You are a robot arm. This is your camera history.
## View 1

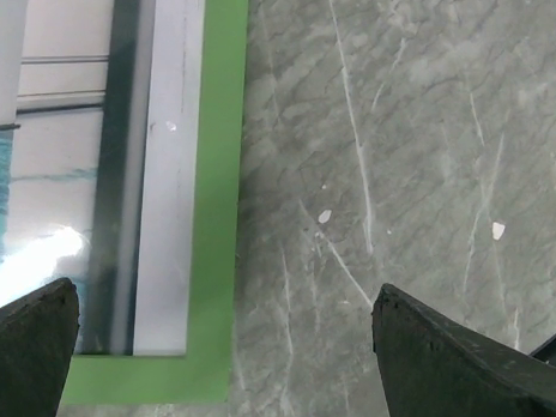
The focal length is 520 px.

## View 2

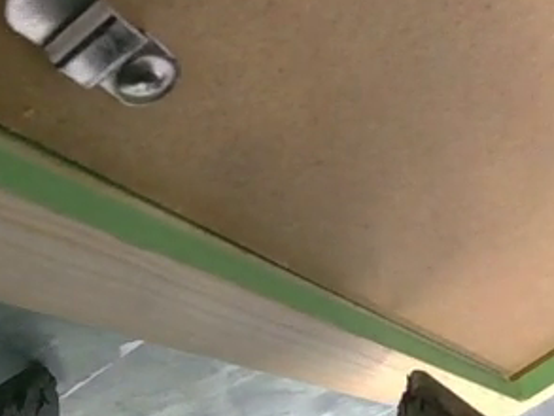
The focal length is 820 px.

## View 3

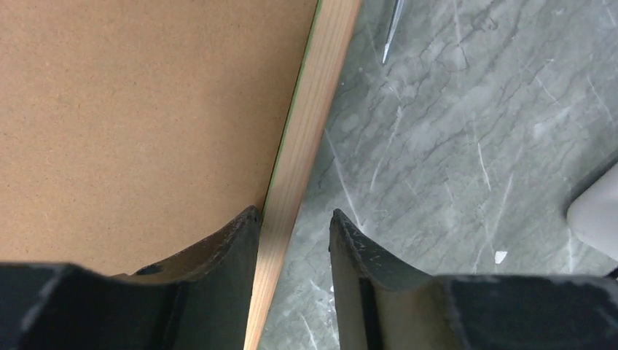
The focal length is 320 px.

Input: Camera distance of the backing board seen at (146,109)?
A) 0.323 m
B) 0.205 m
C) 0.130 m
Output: C
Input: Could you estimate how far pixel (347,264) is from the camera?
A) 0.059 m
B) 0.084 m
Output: B
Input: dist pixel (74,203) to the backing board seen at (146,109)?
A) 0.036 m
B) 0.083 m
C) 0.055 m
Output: C
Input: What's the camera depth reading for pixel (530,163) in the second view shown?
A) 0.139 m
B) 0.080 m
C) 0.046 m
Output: A
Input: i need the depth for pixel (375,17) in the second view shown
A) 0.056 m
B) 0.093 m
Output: B
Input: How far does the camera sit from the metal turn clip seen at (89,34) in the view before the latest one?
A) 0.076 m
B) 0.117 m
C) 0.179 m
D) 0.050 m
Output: A
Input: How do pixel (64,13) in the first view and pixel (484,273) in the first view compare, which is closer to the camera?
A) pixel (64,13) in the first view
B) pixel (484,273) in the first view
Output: A
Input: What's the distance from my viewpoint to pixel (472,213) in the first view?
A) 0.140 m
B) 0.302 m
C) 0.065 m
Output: B
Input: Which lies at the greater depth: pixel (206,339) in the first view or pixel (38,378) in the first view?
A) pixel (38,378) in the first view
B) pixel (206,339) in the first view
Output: B
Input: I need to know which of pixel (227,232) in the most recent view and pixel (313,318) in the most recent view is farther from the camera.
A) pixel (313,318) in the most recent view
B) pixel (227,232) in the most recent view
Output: A
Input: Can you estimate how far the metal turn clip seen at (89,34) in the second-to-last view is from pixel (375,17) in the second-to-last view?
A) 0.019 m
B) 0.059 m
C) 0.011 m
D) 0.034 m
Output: D
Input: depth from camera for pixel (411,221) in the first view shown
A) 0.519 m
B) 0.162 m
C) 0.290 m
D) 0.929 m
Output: C
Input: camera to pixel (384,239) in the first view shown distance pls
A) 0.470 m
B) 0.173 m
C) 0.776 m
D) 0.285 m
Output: D
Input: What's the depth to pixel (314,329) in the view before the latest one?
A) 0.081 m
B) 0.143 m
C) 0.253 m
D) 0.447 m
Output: B
